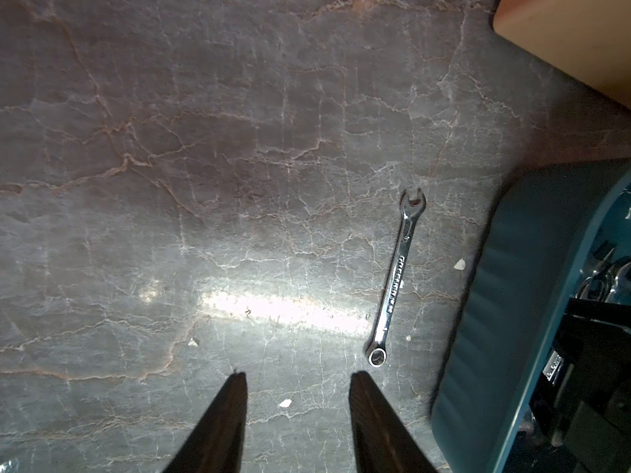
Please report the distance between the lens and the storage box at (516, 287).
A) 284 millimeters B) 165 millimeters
B

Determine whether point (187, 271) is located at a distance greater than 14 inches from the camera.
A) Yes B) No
B

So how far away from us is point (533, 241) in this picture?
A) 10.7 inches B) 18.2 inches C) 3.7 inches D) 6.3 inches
D

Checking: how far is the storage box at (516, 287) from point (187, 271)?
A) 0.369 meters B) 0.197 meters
B

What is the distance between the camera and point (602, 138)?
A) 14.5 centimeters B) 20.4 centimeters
B

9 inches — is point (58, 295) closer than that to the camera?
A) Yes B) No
A

